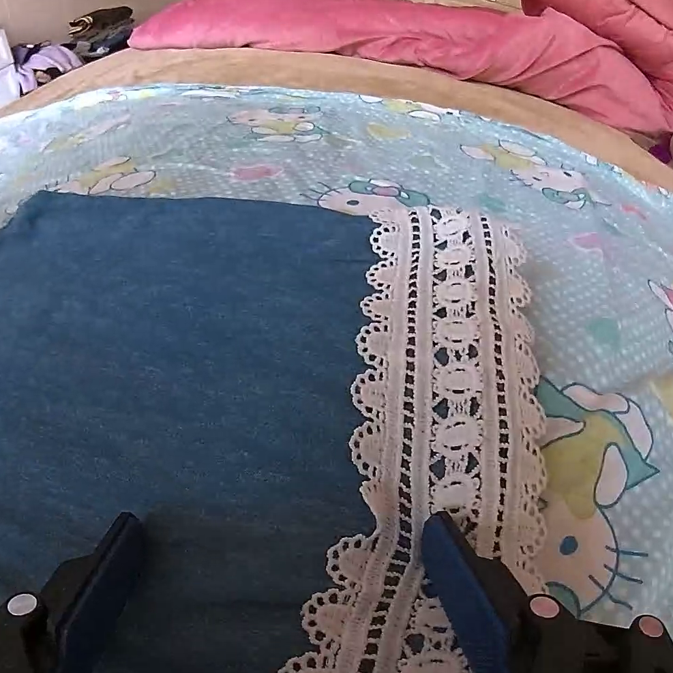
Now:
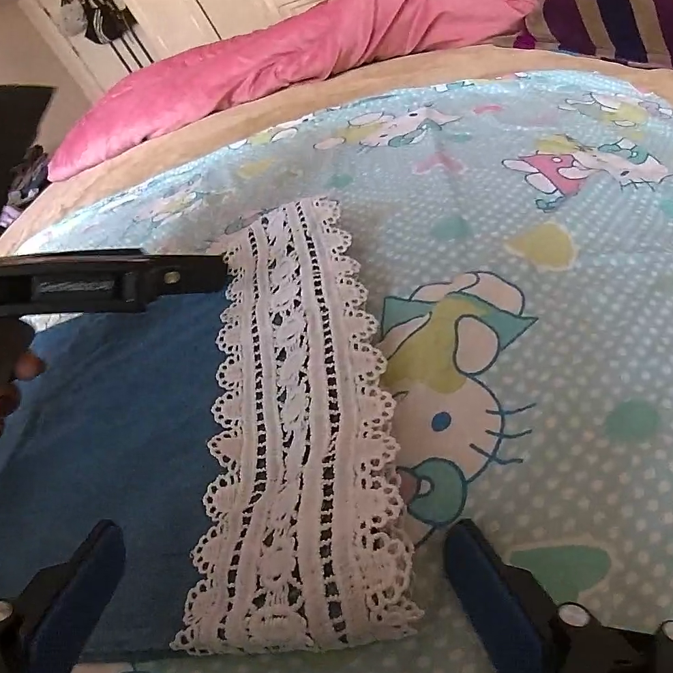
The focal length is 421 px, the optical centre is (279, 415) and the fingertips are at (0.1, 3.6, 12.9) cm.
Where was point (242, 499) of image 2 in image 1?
[378, 578]
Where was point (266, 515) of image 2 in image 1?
[409, 610]
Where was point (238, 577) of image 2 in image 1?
[376, 670]
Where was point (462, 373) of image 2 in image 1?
[595, 503]
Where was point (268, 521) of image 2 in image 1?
[412, 619]
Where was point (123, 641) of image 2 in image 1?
out of view
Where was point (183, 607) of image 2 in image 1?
out of view
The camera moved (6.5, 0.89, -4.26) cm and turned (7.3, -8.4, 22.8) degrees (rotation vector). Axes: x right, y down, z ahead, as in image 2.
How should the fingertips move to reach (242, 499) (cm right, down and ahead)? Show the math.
In image 1: (378, 578)
Lens distortion: noticeable, but triangulation still works here
Corrected for the turn = (378, 578) rotated by (-7.3, 8.4, -22.8) degrees = (527, 582)
Shift in x = 527 - 242 = 285 px
Pixels from centre = 527 - 279 = 248 px
Depth = (focal length * move right - pixels from centre * move ahead) / shift = (421 * 6.5 - 248 * (-4.26)) / 285 = (2736.5 - (-1056.48)) / 285 = 3792.98 / 285 = 13.3 cm
Right of the camera = (x - centre x) * depth / focal length = (242 - 279) * 13.3 / 421 = -1.2 cm
Down from the camera = (y - centre y) * depth / focal length = (499 - 415) * 13.3 / 421 = 2.7 cm
From the fingertips = (right, down, depth) - fingertips = (-1.2, 2.7, 13.3) - (0.1, 3.6, 12.9) = (-1.3, -0.9, 0.4) cm
Between the fingers? maybe
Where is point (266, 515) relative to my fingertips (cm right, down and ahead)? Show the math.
In image 1: (409, 610)
Lens distortion: noticeable, but triangulation still works here
Corrected for the turn = (409, 610) rotated by (-7.3, 8.4, -22.8) degrees = (578, 606)
Shift in x = 578 - 266 = 312 px
Pixels from centre = 578 - 279 = 299 px
Depth = (focal length * move right - pixels from centre * move ahead) / shift = (421 * 6.5 - 299 * (-4.26)) / 312 = (2736.5 - (-1273.74)) / 312 = 4010.24 / 312 = 12.9 cm
Right of the camera = (x - centre x) * depth / focal length = (266 - 279) * 12.9 / 421 = -0.4 cm
Down from the camera = (y - centre y) * depth / focal length = (515 - 415) * 12.9 / 421 = 3.1 cm
From the fingertips = (right, down, depth) - fingertips = (-0.4, 3.1, 12.9) - (0.1, 3.6, 12.9) = (-0.5, -0.5, 0.0) cm
Between the fingers? yes
